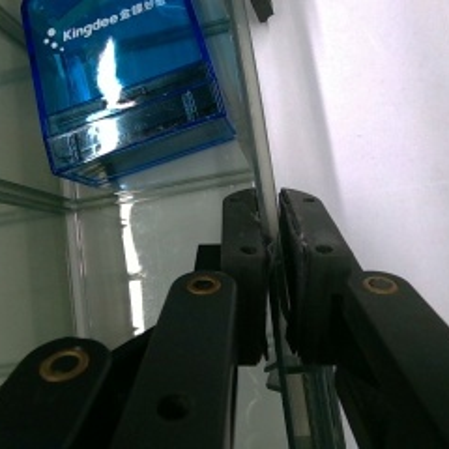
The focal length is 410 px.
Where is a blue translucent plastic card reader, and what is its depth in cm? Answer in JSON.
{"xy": [126, 88], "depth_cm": 10.7}
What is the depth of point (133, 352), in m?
0.065
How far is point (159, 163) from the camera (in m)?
0.125
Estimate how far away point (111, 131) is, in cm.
10.7
